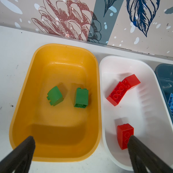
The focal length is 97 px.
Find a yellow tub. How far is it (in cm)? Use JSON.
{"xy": [28, 104], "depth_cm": 21.7}
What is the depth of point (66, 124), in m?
0.240
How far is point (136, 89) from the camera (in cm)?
31.4
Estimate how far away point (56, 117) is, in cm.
24.4
